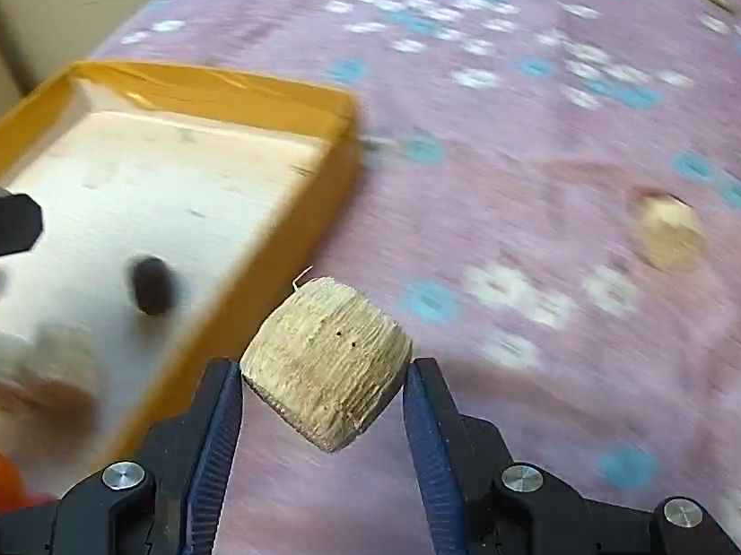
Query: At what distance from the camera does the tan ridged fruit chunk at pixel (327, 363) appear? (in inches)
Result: 4.4 in
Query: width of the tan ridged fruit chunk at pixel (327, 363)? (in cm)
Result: 3.3 cm
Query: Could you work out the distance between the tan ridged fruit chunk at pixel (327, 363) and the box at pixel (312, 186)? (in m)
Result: 0.131 m
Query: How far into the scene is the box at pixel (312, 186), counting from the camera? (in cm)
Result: 23.5 cm
